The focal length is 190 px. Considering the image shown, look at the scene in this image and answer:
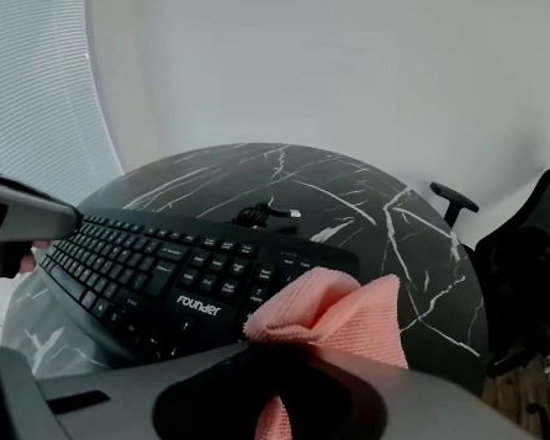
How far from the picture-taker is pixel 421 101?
0.519m

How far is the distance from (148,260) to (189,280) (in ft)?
0.183

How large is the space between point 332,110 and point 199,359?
821 millimetres

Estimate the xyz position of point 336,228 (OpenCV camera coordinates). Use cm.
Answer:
(7.9, 1.0, 23.2)

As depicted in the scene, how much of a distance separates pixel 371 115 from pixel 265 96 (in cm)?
43.0

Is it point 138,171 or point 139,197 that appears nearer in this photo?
point 139,197

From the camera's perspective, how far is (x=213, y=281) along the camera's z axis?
0.138 meters

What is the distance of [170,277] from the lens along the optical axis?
143mm

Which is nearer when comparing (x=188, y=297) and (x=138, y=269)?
(x=188, y=297)

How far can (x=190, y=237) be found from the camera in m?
0.176

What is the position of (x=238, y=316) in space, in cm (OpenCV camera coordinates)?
(-2.6, 6.6, 11.7)

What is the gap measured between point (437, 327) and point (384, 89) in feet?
2.495

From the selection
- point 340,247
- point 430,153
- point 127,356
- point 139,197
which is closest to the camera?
point 127,356

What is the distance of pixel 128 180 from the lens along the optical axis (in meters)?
0.430

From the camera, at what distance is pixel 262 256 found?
15.4 cm

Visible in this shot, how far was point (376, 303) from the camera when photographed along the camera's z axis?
10.1 centimetres

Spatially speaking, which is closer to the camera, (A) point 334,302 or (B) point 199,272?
(A) point 334,302

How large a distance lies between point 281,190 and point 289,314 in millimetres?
248

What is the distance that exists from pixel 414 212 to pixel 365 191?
0.093 m

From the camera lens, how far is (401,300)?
14.3cm

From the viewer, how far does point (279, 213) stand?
225 millimetres

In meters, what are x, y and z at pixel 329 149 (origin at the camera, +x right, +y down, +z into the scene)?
(0.227, -0.300, 0.757)

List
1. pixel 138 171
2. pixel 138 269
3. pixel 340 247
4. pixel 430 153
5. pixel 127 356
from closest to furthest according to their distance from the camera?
pixel 127 356, pixel 138 269, pixel 340 247, pixel 138 171, pixel 430 153
